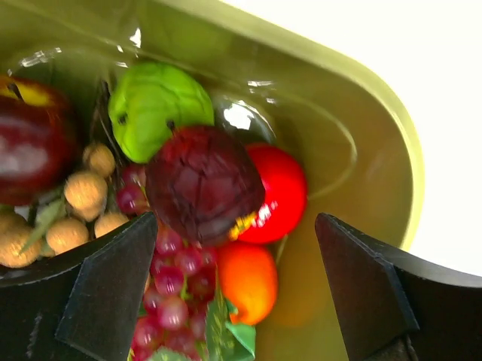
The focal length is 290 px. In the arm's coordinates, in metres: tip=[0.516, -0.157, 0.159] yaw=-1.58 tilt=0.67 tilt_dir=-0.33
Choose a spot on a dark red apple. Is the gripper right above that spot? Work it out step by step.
Dark red apple: at (41, 150)
Going straight down, the gripper lands at: (237, 220)
Error right in the image ≈ -0.105 m
Error up in the image ≈ 0.032 m
Image right, in the arm's axes = (cos(yaw), sin(yaw)) = (cos(-1.58), sin(-1.58)) = (-0.009, -1.000)
Image up, in the arm's axes = (-sin(yaw), cos(yaw)) = (1.000, -0.009)
Move = error right · image right + error up · image up = -0.105 · (-0.009, -1.000) + 0.032 · (1.000, -0.009) = (0.033, 0.105) m
New position = tip + move = (0.516, -0.157) + (0.033, 0.105) = (0.549, -0.052) m
Length of the move = √(0.033² + 0.105²) = 0.110 m
Lined up (within 0.02 m)? 0.110 ≥ 0.02, so no
